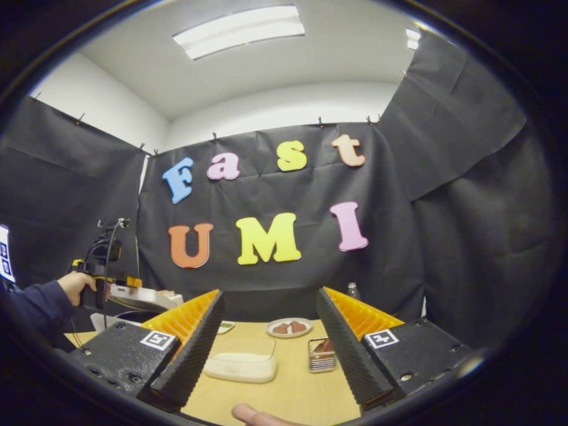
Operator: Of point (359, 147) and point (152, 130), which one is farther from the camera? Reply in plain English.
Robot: In terms of distance to the camera, between point (152, 130) and point (359, 147) the larger belongs to point (152, 130).
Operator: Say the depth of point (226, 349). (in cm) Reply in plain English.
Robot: Point (226, 349) lies at roughly 48.8 centimetres from the camera.
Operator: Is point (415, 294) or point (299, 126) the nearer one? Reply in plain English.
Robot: Depth-wise, of point (415, 294) and point (299, 126), the nearer is point (415, 294).
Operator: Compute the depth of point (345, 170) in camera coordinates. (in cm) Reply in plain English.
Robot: The camera depth at point (345, 170) is 118.6 centimetres.
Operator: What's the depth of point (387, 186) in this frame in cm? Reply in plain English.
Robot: As far as I can tell, point (387, 186) is 109.9 centimetres from the camera.
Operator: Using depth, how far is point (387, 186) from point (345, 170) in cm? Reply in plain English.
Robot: In the real scene, point (387, 186) and point (345, 170) are separated by 30.4 centimetres, point to point.
